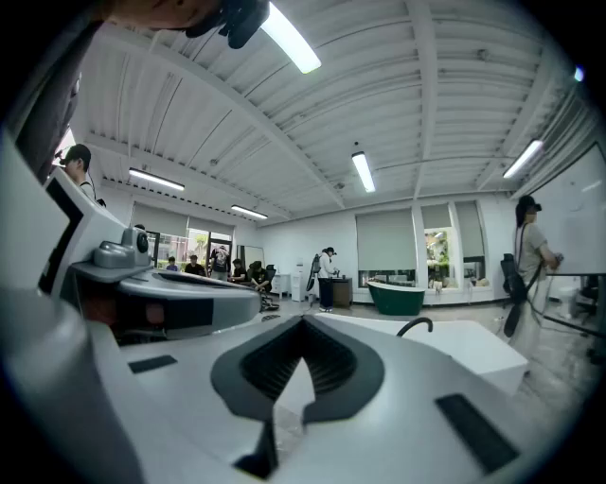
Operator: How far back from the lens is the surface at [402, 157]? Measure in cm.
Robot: 198.8
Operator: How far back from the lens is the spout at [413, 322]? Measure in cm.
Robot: 43.5
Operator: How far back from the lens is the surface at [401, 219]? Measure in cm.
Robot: 333.2
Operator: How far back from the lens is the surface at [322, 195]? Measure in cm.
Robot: 358.2
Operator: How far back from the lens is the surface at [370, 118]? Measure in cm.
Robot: 139.1
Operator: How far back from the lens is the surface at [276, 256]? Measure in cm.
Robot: 527.3
